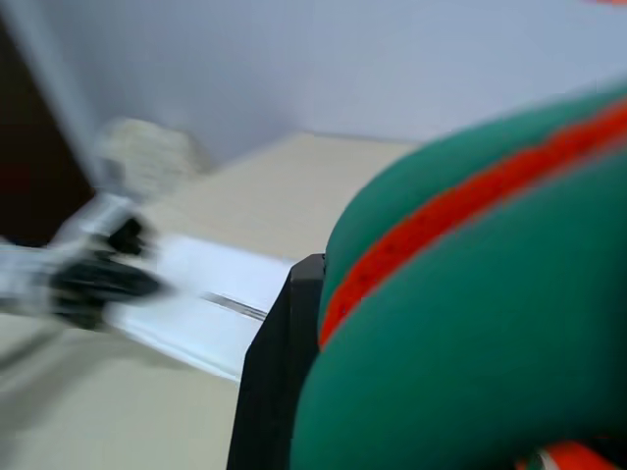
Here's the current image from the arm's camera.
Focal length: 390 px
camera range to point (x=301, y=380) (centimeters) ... 6.5
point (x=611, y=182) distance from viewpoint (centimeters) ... 5.0
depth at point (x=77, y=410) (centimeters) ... 32.4
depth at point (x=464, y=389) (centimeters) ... 4.8
